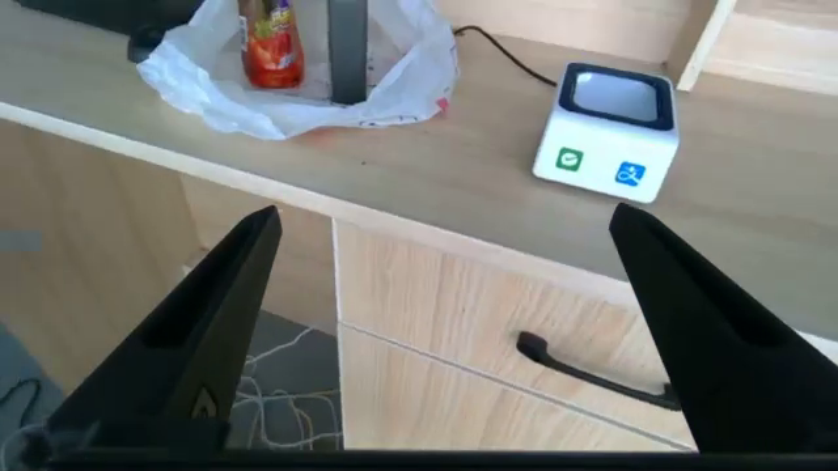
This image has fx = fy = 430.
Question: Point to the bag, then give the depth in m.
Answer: x=392, y=97, 0.358 m

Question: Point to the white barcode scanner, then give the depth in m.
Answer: x=609, y=131, 0.307 m

